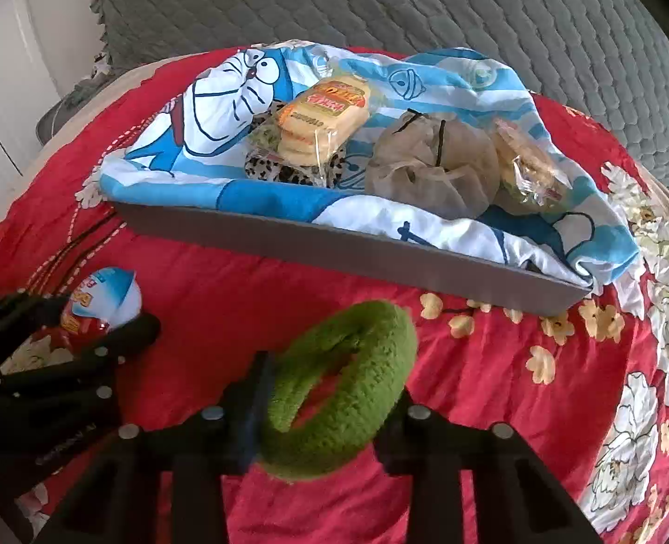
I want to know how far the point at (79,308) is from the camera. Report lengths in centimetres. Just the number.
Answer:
10.6
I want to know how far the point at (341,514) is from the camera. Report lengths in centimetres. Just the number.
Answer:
9.0
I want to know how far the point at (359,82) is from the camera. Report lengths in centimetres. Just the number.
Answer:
16.8
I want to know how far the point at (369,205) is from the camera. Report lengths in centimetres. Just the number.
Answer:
12.3
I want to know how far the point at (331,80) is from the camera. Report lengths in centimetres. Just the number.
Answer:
16.6
